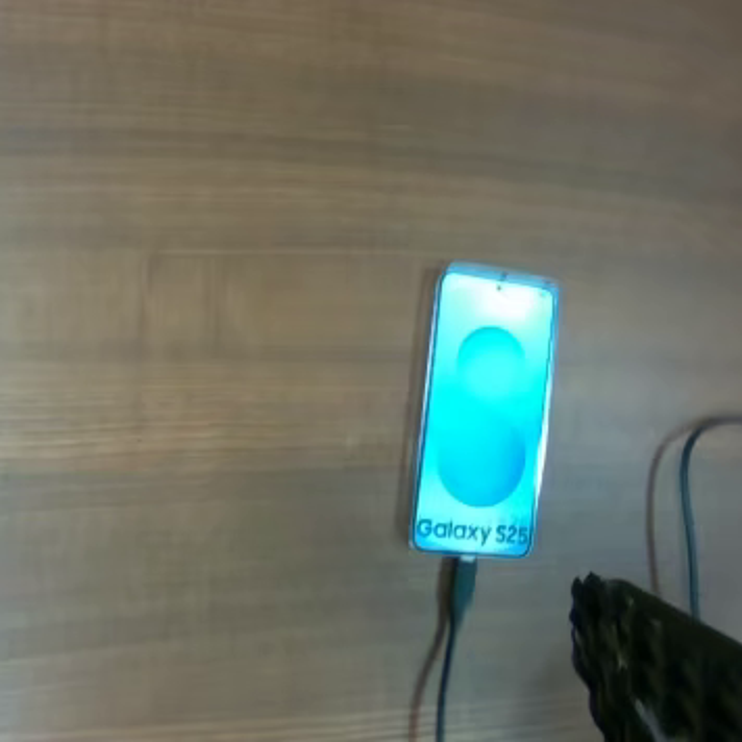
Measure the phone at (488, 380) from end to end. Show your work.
Actual span ≈ 15.1 cm
Edge pixels: (468, 554), (502, 269)
Apparent span = sqrt((502 - 468)^2 + (554 - 269)^2) = 287 px
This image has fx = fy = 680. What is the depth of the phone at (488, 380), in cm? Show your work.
Depth = focal length * actual span / apparent span = 680 * 15.1 / 287 = 35.8 cm
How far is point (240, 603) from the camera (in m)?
0.33
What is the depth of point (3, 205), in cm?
30.5
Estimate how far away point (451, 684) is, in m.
0.35
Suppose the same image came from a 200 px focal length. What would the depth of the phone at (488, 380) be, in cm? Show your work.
Depth = focal length * actual span / apparent span = 200 * 15.1 / 287 = 10.5 cm
